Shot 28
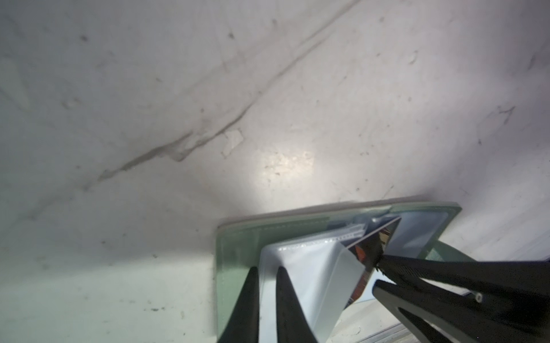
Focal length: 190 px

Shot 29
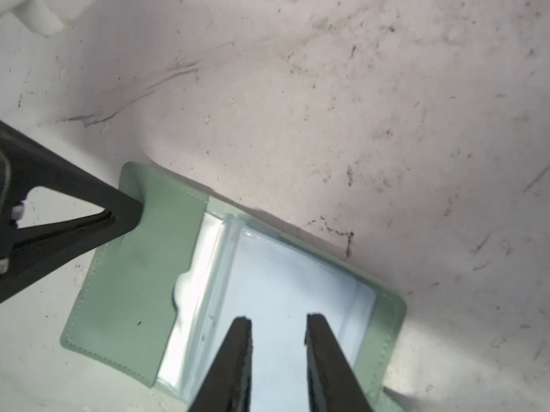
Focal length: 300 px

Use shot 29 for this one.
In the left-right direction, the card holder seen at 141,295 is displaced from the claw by 77mm left.
